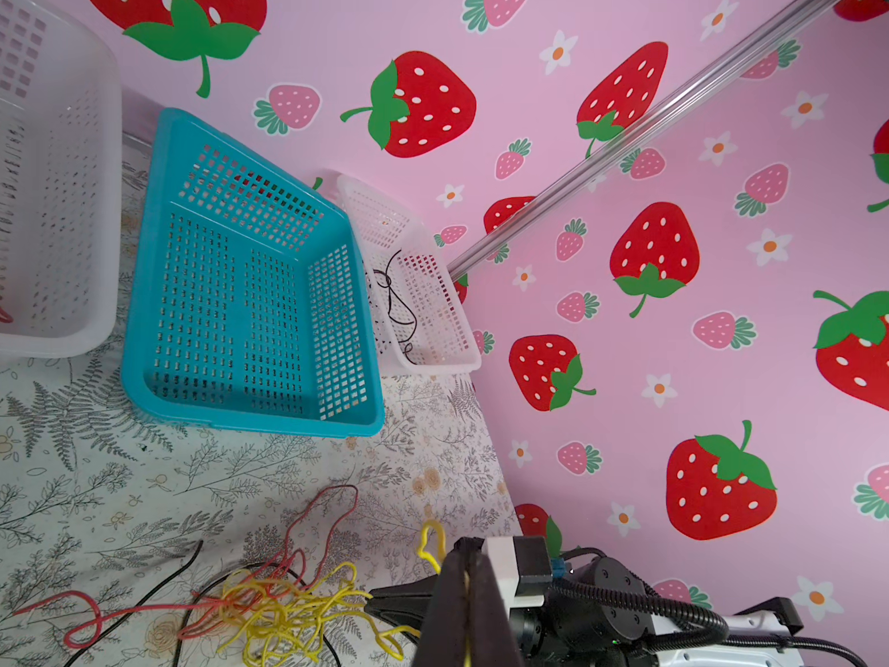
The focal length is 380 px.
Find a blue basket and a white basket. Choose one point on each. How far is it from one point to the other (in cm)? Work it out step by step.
Blue basket: pixel (249, 338), depth: about 50.1 cm
White basket: pixel (27, 83), depth: about 38.7 cm
Difference in the image plane: about 28.5 cm
Depth difference = 50.1 - 38.7 = 11.4 cm
Straight-line distance = sqrt(difference in the image plane^2 + depth difference^2) = sqrt(28.5^2 + 11.4^2) = 30.7 cm
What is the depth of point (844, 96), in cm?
64.9
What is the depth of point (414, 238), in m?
0.849
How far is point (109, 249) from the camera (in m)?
0.314
